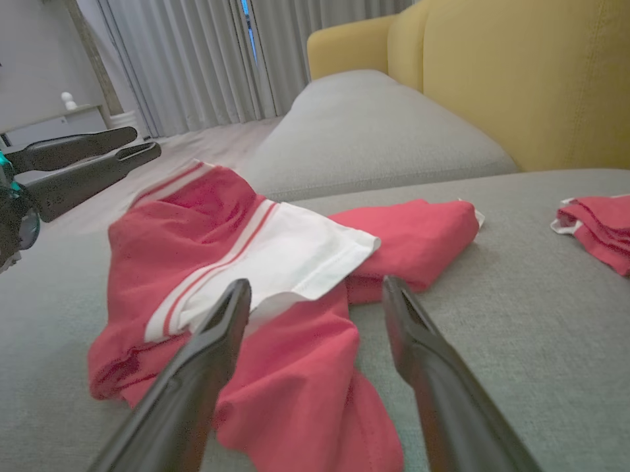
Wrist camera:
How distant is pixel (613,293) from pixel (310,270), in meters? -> 0.196 m
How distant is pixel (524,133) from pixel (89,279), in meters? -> 0.696 m
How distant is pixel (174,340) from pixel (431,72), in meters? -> 1.387 m
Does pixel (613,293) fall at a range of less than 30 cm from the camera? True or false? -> True
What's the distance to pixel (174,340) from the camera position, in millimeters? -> 178 mm
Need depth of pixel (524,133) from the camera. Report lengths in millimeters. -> 587 mm
